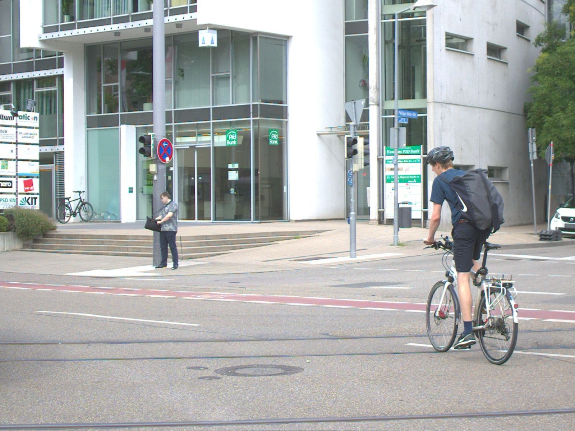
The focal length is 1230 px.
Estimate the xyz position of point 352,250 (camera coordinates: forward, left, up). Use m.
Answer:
(33.98, -1.78, -0.95)

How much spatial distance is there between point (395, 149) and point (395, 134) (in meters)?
1.18

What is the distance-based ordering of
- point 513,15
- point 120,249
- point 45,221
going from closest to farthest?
point 120,249 < point 45,221 < point 513,15

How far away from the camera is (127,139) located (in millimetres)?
45982

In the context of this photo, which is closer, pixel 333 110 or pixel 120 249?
pixel 120 249

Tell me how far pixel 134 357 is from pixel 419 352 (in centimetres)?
282

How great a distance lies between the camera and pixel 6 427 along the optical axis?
814cm

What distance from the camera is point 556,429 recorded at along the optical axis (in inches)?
314

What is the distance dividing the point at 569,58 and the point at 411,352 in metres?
32.9

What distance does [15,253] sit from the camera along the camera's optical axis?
114 ft

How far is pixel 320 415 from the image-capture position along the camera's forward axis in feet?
28.1

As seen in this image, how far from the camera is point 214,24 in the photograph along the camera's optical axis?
39.2 meters

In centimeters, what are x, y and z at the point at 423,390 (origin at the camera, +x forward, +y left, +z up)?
(970, -107, -137)

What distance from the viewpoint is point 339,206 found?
4388cm

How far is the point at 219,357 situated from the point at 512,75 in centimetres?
3392

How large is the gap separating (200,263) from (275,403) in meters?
21.4

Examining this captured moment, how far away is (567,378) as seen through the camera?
10288 mm

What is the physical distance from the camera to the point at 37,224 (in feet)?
117

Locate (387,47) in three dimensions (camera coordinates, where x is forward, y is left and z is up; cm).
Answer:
(4079, -331, 552)

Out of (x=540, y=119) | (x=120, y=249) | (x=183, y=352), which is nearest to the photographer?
(x=183, y=352)

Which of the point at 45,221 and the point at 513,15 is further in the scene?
the point at 513,15

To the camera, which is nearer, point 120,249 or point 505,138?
point 120,249

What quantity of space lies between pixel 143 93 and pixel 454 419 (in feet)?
136
